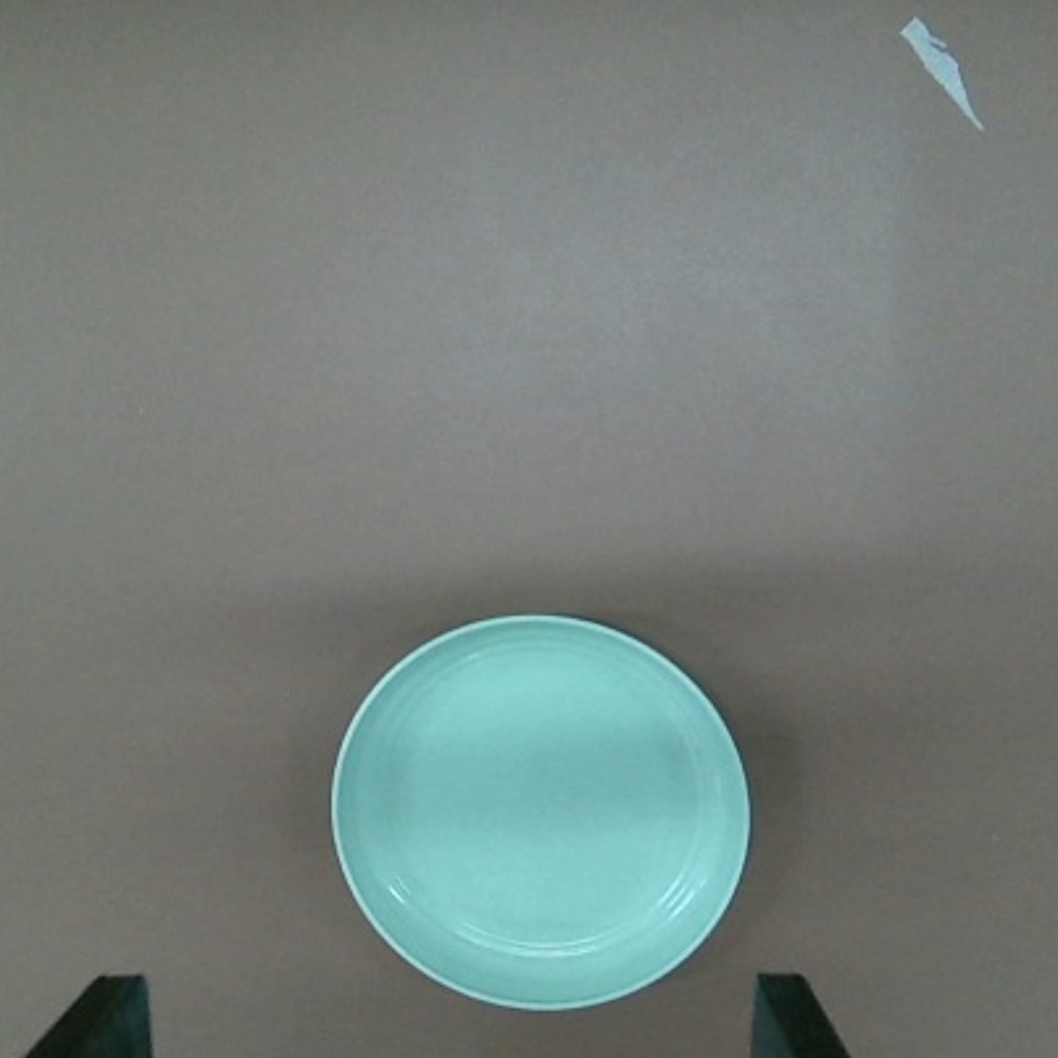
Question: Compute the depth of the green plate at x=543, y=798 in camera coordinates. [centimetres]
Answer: 49.9

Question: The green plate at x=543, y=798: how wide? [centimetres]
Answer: 19.5

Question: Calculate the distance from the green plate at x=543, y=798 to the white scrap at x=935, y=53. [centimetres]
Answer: 37.4

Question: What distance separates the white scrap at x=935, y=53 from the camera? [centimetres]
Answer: 43.0

